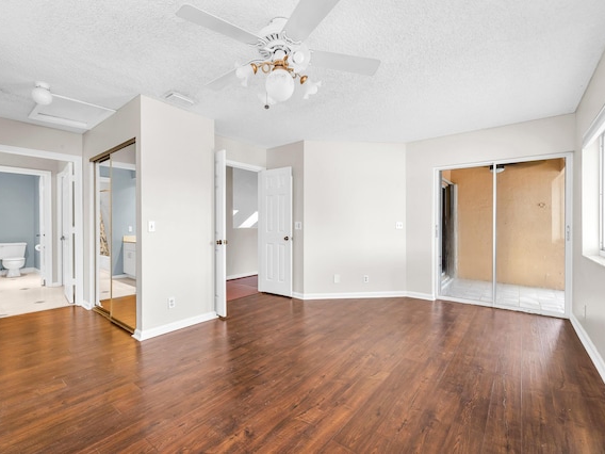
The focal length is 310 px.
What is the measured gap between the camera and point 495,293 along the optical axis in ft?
14.2

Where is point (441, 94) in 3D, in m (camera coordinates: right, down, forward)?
(1.39, -1.33, 3.12)

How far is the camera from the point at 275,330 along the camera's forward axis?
11.0ft

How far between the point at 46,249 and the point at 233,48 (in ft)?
18.1

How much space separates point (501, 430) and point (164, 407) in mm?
2029

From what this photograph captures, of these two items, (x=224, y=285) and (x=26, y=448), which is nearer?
(x=26, y=448)

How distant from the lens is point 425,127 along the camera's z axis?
165 inches

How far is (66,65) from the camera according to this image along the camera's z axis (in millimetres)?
2446

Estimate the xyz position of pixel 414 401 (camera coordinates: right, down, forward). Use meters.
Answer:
(0.75, 1.16, 2.08)

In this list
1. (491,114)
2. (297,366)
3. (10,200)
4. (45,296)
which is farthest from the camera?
(10,200)

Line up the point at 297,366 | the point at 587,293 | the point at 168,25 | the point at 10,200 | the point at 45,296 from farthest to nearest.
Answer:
the point at 10,200
the point at 45,296
the point at 587,293
the point at 297,366
the point at 168,25

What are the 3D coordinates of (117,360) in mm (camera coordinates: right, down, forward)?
(-1597, 1152, 2583)

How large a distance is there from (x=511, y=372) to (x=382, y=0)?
281 centimetres

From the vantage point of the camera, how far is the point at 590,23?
81.1 inches

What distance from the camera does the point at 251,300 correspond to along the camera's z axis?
4697 mm

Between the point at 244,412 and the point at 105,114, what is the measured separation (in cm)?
355

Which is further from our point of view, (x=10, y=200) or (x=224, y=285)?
(x=10, y=200)

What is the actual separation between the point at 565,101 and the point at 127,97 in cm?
459

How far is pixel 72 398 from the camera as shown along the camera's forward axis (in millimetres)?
2024

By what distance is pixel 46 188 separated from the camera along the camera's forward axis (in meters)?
5.35

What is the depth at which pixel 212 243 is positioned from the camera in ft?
12.4

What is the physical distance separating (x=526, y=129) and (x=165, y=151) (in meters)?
4.40

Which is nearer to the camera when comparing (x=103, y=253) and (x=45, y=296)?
(x=103, y=253)
